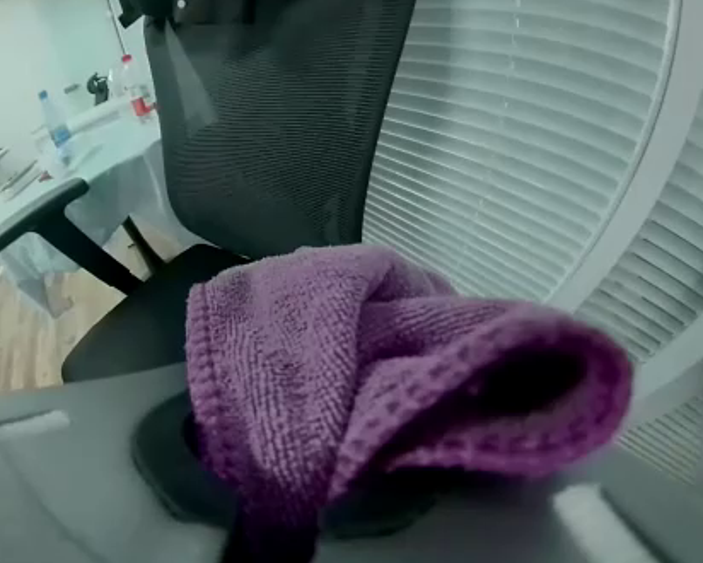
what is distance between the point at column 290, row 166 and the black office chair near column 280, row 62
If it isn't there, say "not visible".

~14.0 centimeters

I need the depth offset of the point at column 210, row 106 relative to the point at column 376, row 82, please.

~8.2 centimeters

